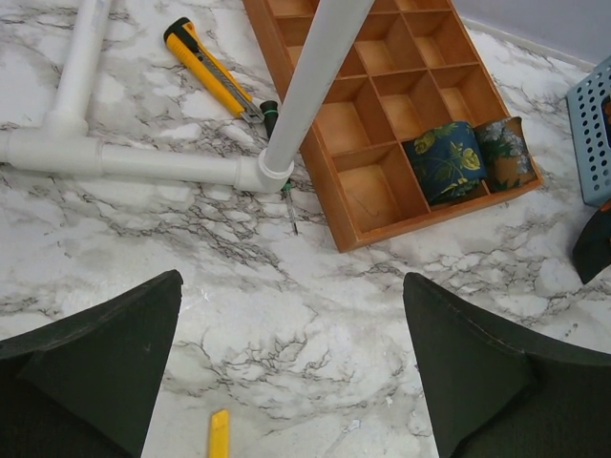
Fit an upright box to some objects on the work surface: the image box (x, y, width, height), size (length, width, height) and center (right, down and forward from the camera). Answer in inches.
yellow utility knife: [163, 17, 100, 106]; [5.4, 1.3, 0.8]; [-3.9, -6.4, 15.7] in

